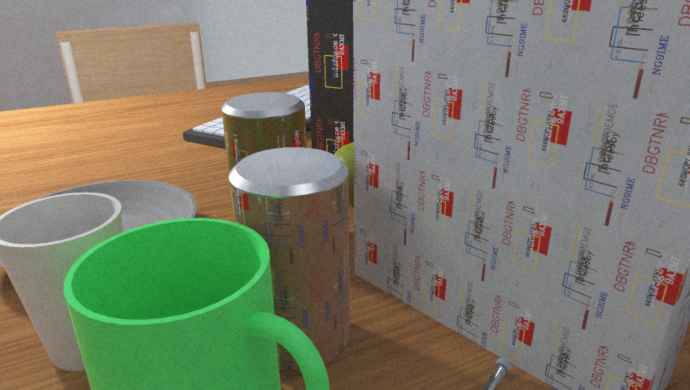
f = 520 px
The can at pixel (301, 239) and point (408, 174): which is further from the camera? Point (408, 174).
Along the viewing direction, how far away is point (631, 45)? 22 centimeters.
How do point (170, 389) and point (535, 151) compare, which is closer to the camera? Point (170, 389).
What distance separates point (153, 298) from the camera? 29 centimeters.
how far between point (170, 389) and the can at pixel (301, 239) 10 centimeters.
the depth at point (318, 314)? 30 centimeters.
